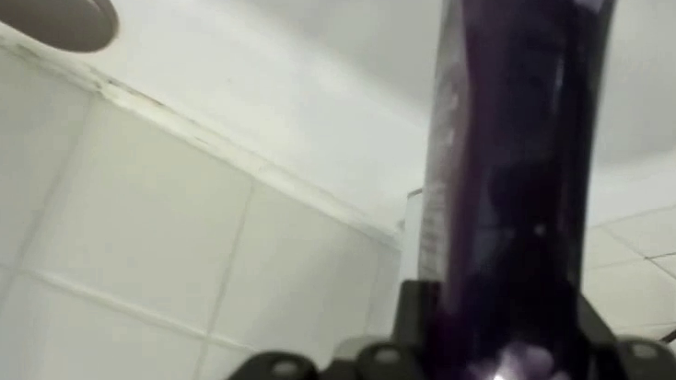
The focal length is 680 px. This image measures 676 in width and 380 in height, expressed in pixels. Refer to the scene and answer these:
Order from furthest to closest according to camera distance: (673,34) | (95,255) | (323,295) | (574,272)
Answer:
1. (323,295)
2. (95,255)
3. (673,34)
4. (574,272)

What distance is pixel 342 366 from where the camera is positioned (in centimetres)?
12.8

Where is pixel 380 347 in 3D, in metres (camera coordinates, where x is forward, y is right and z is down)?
(0.127, 0.008, 0.030)

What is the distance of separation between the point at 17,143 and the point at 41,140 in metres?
0.012

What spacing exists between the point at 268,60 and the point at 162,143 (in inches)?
4.21

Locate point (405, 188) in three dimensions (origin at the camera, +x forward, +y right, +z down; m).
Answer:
(0.421, 0.042, -0.001)

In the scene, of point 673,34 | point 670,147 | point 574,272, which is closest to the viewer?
point 574,272

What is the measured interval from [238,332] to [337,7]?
0.207 metres

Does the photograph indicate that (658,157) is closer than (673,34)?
No

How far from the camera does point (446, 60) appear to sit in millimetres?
148

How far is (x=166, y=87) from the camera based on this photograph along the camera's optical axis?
1.266 ft

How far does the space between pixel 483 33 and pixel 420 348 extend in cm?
6.5

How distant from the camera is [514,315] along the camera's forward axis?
5.31 inches

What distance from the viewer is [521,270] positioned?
135 millimetres

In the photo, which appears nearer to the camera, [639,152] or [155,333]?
[639,152]

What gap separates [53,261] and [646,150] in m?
0.312

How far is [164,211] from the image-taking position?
1.323 ft

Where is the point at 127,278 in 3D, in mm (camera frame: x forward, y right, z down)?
(380, -117, 50)

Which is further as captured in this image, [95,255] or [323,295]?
[323,295]

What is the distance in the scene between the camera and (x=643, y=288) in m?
0.477

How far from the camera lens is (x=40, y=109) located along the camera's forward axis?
1.252ft

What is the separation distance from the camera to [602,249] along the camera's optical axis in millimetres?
438

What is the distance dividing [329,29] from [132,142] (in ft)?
0.497
